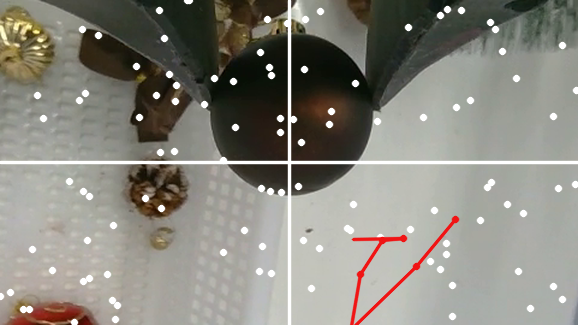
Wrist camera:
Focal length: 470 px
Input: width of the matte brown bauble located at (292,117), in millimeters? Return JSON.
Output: {"estimate_mm": 46}
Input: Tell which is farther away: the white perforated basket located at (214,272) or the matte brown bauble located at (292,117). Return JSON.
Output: {"estimate": "white perforated basket"}
